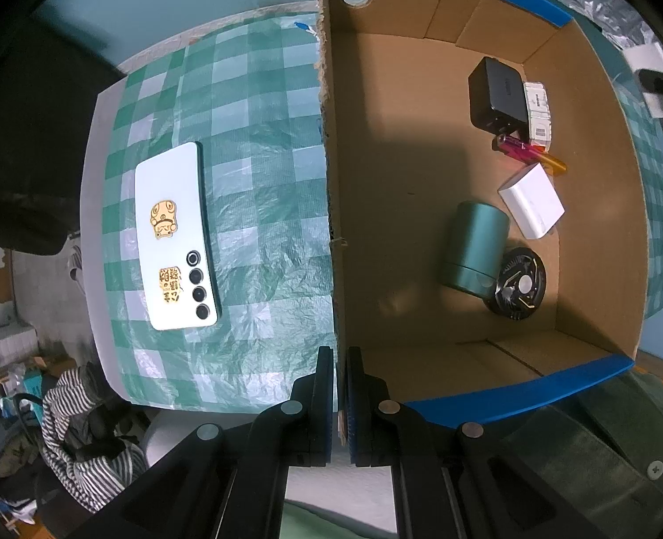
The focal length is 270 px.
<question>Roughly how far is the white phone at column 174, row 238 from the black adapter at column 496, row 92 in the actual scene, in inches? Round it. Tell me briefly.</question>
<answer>12 in or so.</answer>
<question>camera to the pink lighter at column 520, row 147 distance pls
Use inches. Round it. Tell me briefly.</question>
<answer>Maybe 7 in.</answer>
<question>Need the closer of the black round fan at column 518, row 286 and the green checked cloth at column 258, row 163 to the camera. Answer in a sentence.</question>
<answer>The black round fan is nearer.</answer>
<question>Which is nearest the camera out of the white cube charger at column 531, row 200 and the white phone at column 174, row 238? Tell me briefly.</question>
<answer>The white cube charger.</answer>
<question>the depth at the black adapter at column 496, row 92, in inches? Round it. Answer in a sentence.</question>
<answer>That's 6 in.</answer>
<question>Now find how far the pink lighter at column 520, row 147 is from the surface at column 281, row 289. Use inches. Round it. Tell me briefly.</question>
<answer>About 9 in.</answer>
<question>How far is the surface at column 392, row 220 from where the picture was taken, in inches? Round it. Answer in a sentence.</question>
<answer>That's 8 in.</answer>
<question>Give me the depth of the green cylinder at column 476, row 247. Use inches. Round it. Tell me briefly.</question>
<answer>6 in from the camera.</answer>
